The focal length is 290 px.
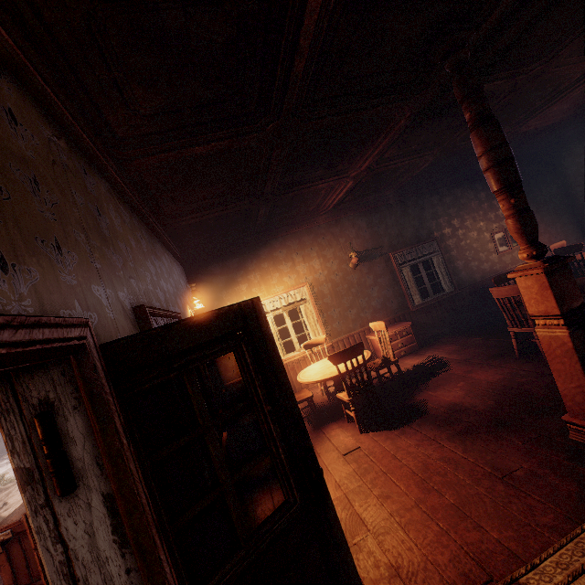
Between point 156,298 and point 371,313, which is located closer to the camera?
point 156,298

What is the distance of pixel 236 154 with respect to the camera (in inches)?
135

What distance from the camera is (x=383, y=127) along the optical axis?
4.07 m

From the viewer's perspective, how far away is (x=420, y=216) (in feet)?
26.9

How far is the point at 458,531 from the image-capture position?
225 centimetres

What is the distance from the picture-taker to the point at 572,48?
380cm

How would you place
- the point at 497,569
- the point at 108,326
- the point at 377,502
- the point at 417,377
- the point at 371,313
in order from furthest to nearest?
the point at 371,313
the point at 417,377
the point at 377,502
the point at 497,569
the point at 108,326

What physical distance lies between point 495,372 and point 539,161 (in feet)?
28.2

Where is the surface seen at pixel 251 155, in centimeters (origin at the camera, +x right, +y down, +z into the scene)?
(-50, -167, 358)

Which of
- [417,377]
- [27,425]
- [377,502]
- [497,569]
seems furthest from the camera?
[417,377]

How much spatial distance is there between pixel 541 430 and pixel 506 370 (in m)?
1.68

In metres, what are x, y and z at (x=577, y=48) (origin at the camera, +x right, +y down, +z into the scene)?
(3.74, -3.20, 3.84)

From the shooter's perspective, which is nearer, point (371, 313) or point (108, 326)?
point (108, 326)

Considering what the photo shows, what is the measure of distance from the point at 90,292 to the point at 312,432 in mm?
4152

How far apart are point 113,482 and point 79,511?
0.49 ft

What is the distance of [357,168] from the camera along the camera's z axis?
523 centimetres

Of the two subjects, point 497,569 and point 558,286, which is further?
point 558,286

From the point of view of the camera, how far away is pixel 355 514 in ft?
9.12

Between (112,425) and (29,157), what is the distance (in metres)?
1.36

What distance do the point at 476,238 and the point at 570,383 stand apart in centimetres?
696

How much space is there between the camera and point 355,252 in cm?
738

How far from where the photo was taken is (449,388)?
4.59m

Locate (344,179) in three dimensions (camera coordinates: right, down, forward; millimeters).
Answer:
(977, -2136, 5535)
